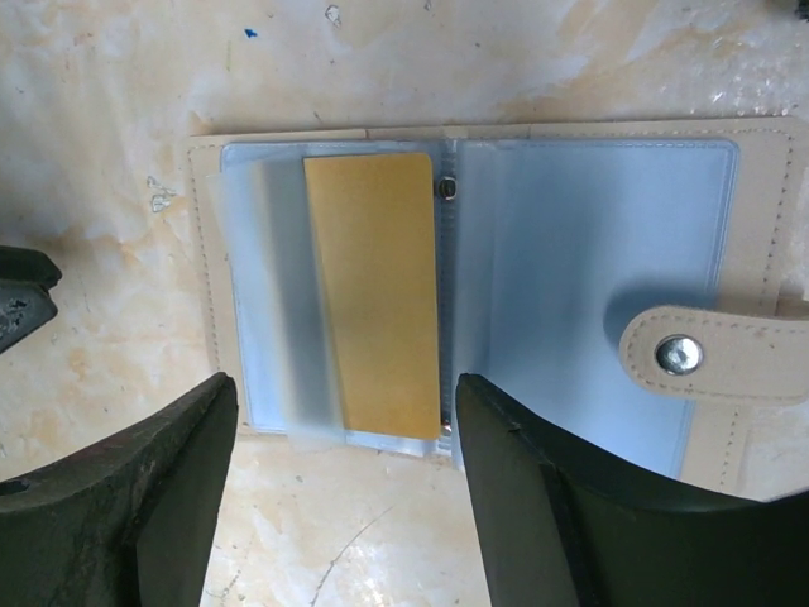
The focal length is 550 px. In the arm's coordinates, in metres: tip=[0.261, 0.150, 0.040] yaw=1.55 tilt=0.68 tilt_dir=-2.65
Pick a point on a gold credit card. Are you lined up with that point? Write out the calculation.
Gold credit card: at (373, 291)
Where the gripper would land, going straight down: (373, 356)
Gap right in the image ≈ 0.001 m
Gap up in the image ≈ 0.021 m
Image right, in the arm's axes = (cos(yaw), sin(yaw)) = (cos(1.55), sin(1.55)) = (0.021, 1.000)
Image up, in the arm's axes = (-sin(yaw), cos(yaw)) = (-1.000, 0.021)
Move = gap right · image right + gap up · image up = 0.001 · (0.021, 1.000) + 0.021 · (-1.000, 0.021) = (-0.021, 0.001) m
Target = tip + move = (0.261, 0.150) + (-0.021, 0.001) = (0.240, 0.151) m
Length of the move = √((-0.021)² + 0.001²) = 0.021 m
Lined up (within 0.02 m)? 0.021 ≥ 0.02, so no
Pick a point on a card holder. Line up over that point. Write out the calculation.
Card holder: at (585, 254)
Where the gripper would land, going straight down: (373, 356)
Gap right in the image ≈ 0.056 m
Gap up in the image ≈ 0.035 m
Image right, in the arm's axes = (cos(yaw), sin(yaw)) = (cos(1.55), sin(1.55)) = (0.021, 1.000)
Image up, in the arm's axes = (-sin(yaw), cos(yaw)) = (-1.000, 0.021)
Move = gap right · image right + gap up · image up = 0.056 · (0.021, 1.000) + 0.035 · (-1.000, 0.021) = (-0.034, 0.057) m
Target = tip + move = (0.261, 0.150) + (-0.034, 0.057) = (0.227, 0.207) m
Length of the move = √((-0.034)² + 0.057²) = 0.066 m
Lined up to begin with (within 0.02 m)? 0.066 ≥ 0.02, so no
